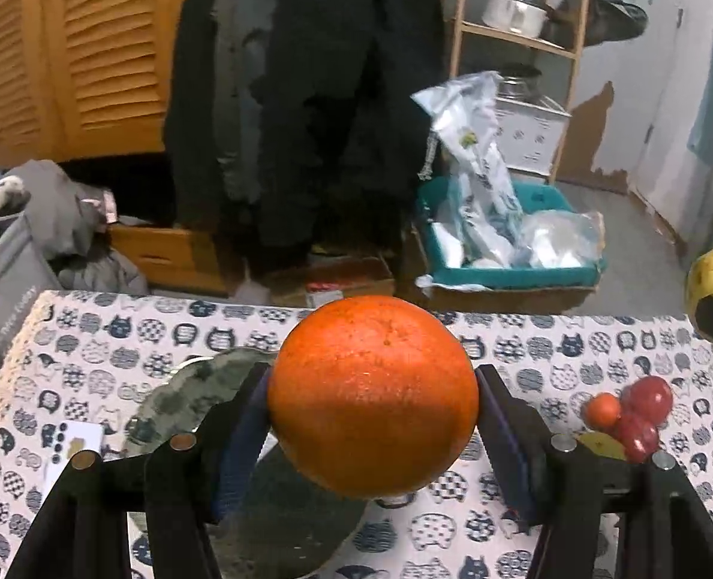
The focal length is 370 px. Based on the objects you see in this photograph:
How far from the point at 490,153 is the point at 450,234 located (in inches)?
7.24

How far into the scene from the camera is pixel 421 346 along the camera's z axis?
0.099m

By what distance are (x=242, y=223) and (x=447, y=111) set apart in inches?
16.76

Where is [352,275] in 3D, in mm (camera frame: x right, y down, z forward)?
(-8, -33, 856)

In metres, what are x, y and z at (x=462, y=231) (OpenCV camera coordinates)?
(0.192, -0.104, 0.642)

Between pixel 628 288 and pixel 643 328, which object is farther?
pixel 628 288

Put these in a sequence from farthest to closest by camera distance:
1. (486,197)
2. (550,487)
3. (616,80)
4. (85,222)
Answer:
(616,80), (85,222), (486,197), (550,487)

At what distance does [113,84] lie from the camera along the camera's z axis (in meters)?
0.541

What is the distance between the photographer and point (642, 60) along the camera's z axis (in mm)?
1077

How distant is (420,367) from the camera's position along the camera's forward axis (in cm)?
9.5

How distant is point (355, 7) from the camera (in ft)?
1.417

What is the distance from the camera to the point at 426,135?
0.582 metres

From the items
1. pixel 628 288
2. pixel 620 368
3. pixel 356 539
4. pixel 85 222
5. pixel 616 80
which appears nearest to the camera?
pixel 356 539

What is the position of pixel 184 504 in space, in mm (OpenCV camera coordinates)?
(-33, 41, 56)

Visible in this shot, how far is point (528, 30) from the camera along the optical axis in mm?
596

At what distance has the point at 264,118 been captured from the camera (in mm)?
500

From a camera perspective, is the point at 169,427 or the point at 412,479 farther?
the point at 169,427

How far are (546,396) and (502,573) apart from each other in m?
0.223

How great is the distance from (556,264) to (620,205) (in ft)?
4.639

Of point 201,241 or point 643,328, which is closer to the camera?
point 643,328

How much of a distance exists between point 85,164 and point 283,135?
2.216 ft

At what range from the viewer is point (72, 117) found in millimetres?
580

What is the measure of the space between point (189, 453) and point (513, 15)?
88.4 centimetres
